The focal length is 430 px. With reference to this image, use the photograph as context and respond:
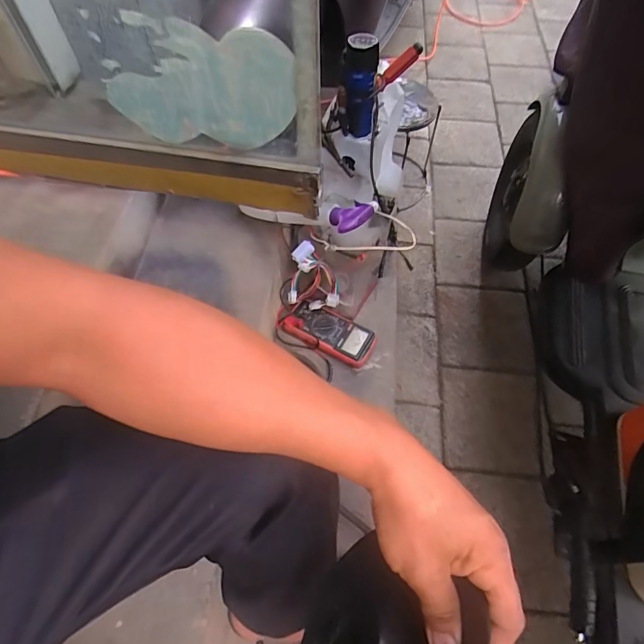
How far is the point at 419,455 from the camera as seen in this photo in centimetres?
29.5

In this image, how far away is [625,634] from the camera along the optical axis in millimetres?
616

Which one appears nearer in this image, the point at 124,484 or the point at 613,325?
the point at 124,484

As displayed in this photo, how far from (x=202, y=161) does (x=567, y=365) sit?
29.00 inches

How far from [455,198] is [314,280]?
2.393ft

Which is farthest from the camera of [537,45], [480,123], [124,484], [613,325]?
[537,45]

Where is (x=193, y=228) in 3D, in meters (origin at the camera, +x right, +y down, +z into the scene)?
(-0.259, -0.190, 0.873)

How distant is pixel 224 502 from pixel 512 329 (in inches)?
38.41

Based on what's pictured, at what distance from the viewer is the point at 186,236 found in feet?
2.859

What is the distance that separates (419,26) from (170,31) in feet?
5.806

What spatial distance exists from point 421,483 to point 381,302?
0.687 metres

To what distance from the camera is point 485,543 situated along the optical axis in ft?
0.936

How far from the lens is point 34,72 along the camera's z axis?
2.792ft

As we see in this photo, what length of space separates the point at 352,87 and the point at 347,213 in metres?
0.193

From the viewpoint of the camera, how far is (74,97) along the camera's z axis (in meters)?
0.891

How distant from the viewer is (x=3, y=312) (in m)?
0.232

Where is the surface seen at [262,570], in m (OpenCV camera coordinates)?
(-0.061, 0.251, 0.437)

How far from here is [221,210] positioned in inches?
34.01

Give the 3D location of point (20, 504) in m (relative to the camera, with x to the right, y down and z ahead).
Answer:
(-0.222, 0.134, 0.318)

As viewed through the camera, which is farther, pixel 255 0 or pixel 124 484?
pixel 255 0

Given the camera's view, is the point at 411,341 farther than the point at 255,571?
Yes

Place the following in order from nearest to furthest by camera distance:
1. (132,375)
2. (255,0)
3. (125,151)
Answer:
(132,375), (125,151), (255,0)

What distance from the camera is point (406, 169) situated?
137.5 centimetres
